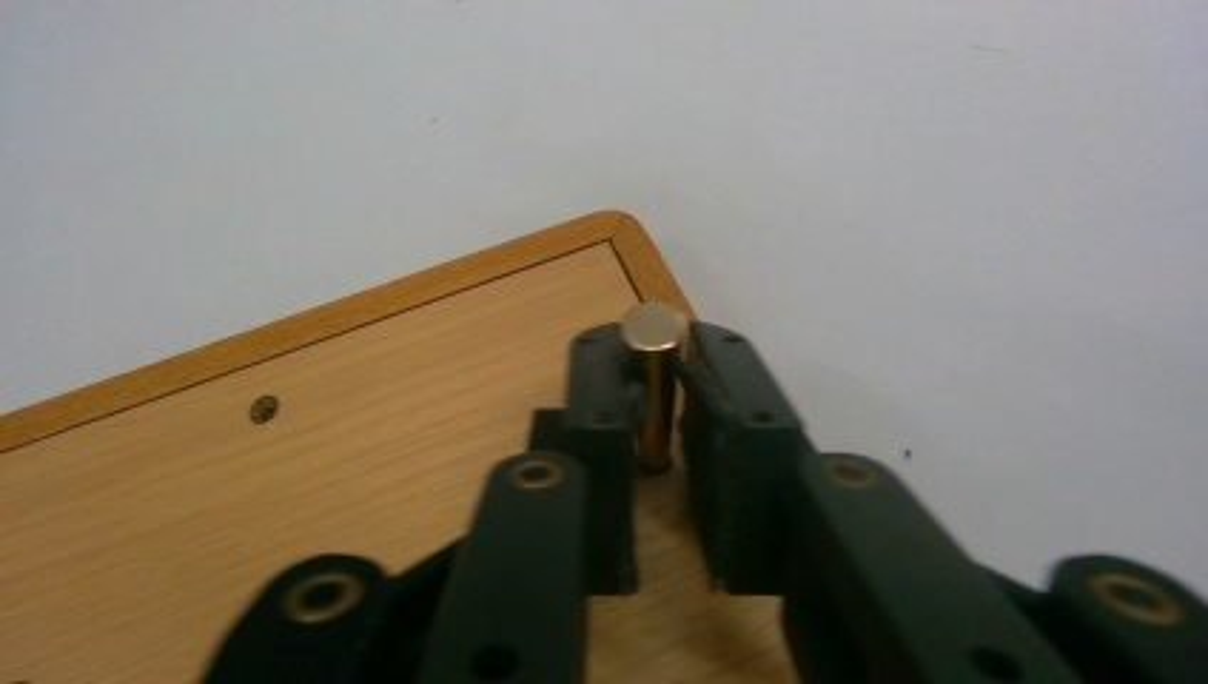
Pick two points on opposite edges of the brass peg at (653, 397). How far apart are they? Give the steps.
True size: about 2.6 cm
Edge pixels: (653, 303), (653, 471)
Size in the image = 471 - 303 = 168 px
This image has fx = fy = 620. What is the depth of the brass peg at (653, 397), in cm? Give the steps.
Depth = focal length * true size / size in the image = 620 * 2.6 / 168 = 9.6 cm
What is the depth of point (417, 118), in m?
0.196
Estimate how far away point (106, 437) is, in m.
0.122
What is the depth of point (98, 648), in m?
0.088
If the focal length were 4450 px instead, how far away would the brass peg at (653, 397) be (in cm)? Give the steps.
Depth = focal length * true size / size in the image = 4450 * 2.6 / 168 = 68.9 cm
